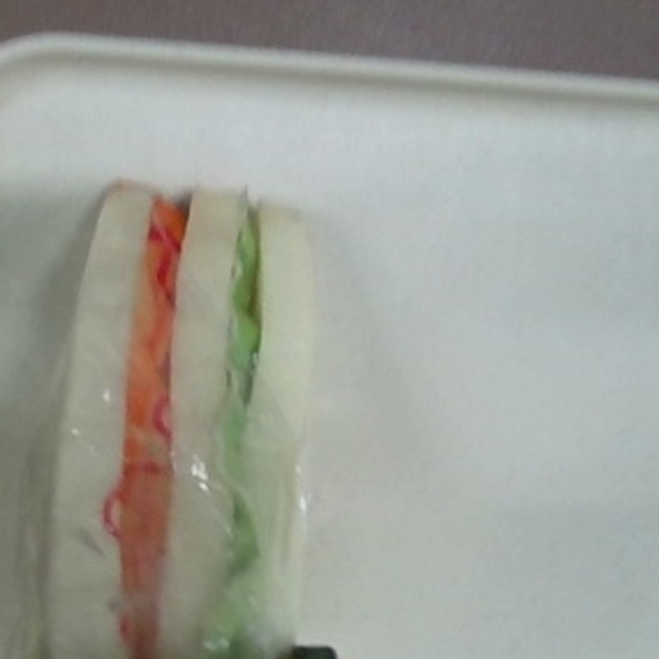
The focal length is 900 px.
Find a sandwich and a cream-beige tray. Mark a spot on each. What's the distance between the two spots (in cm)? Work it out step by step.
Sandwich: at (174, 500), depth ~ 14.4 cm
Cream-beige tray: at (625, 454), depth ~ 24.1 cm
Difference in the image plane ~ 11.2 cm
Depth difference = 24.1 - 14.4 = 9.7 cm
Total distance = sqrt(difference in the image plane**2 + depth difference**2) = sqrt(11.2**2 + 9.7**2) = 14.8 cm
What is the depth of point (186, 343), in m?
0.161
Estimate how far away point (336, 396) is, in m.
0.228
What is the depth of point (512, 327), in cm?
23.1
